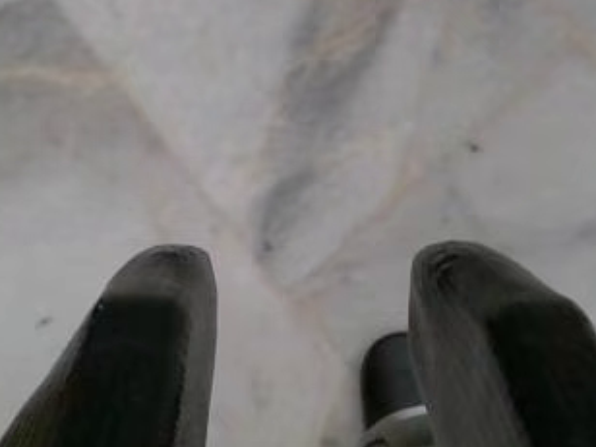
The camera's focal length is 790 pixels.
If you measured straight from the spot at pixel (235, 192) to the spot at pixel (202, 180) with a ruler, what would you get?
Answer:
31 millimetres.
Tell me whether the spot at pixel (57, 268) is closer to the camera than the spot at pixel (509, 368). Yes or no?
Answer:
No.
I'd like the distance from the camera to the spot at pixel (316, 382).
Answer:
624 millimetres.
